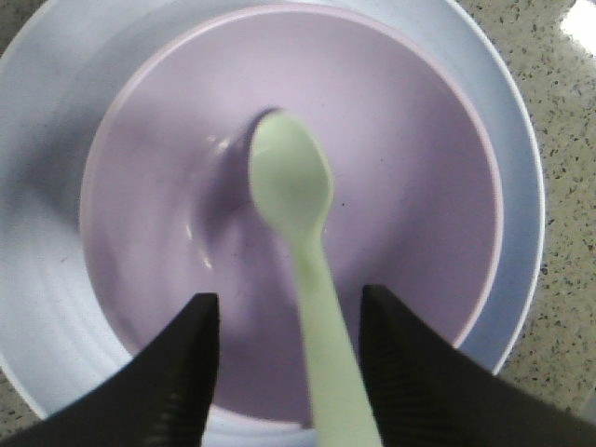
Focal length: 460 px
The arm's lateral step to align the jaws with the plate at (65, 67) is 8.0 centimeters to the left.
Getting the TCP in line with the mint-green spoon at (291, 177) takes 0.3 centimeters to the right and 1.5 centimeters up.
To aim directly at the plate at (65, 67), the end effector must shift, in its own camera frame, up.
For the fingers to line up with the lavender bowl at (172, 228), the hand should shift 4.2 centimeters to the left.
